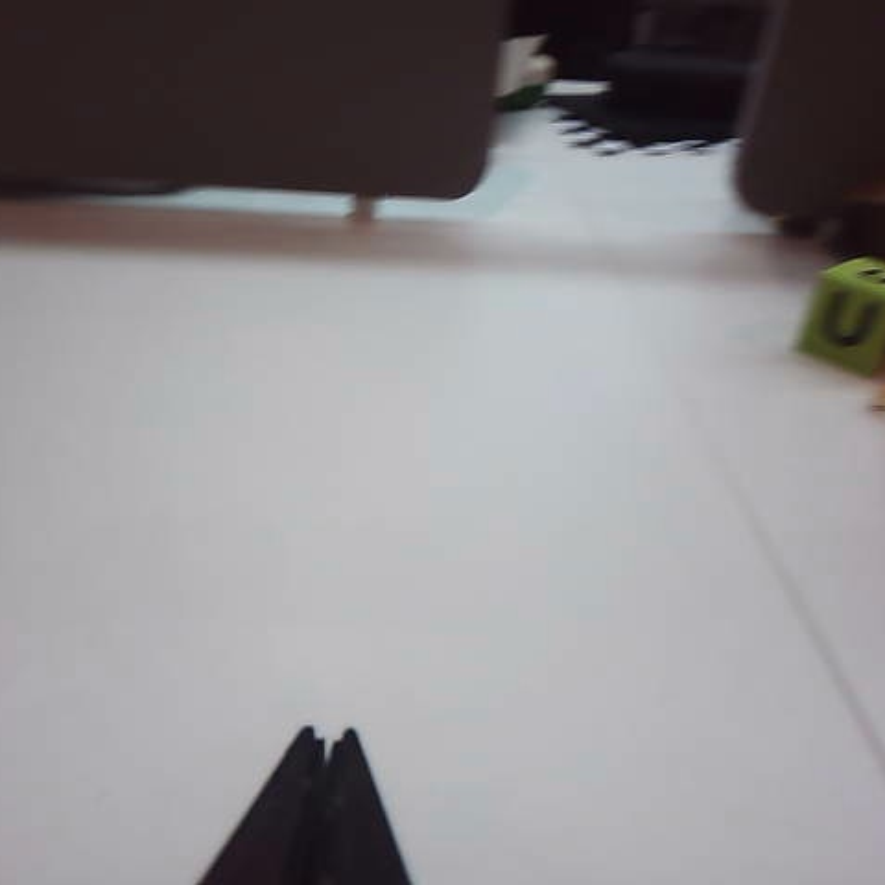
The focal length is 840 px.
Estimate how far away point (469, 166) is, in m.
0.689
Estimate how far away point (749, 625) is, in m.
0.327
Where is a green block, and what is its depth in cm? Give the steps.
Pixel: (865, 295)
Edge pixels: (845, 365), (884, 261)
Span in the image = sqrt((884 - 845)^2 + (365 - 261)^2) = 111 px
Physical span: about 7.0 cm
Distance from the camera = focal length * physical span / span in the image = 840 * 7.0 / 111 = 53.0 cm
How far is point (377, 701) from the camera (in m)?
0.286
